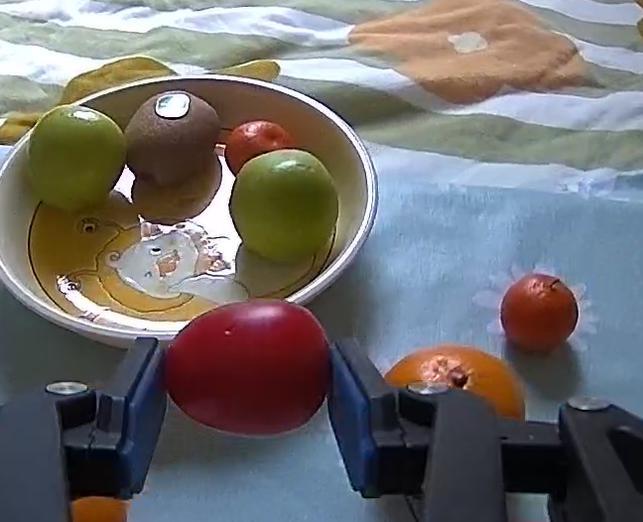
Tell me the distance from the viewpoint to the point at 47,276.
0.354m.
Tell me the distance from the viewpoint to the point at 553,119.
0.771m.
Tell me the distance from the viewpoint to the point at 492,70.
0.826m.
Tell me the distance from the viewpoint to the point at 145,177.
0.392m.
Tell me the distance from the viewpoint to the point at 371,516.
0.285m.
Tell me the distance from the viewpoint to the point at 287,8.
0.929m.
